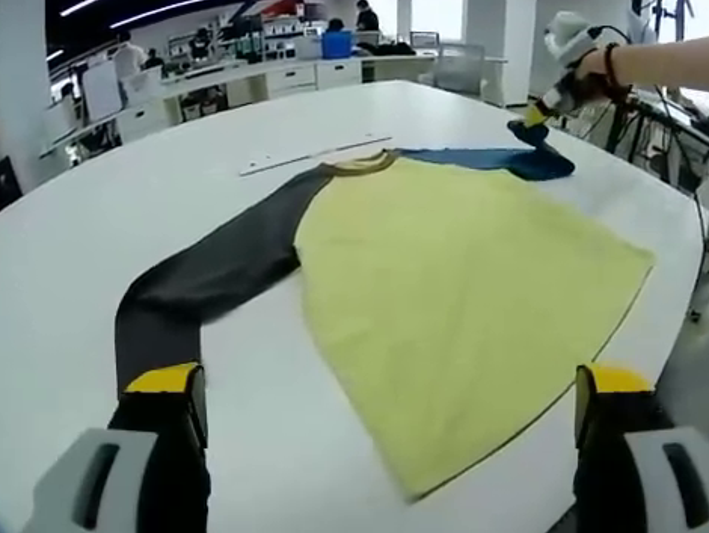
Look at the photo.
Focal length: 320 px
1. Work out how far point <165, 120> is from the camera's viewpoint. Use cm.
175 centimetres
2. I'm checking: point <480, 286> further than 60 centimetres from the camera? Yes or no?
no
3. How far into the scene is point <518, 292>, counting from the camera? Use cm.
26 centimetres
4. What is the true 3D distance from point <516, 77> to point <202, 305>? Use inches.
194 inches
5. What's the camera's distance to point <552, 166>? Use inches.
18 inches
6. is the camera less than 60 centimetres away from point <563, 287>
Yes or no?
yes
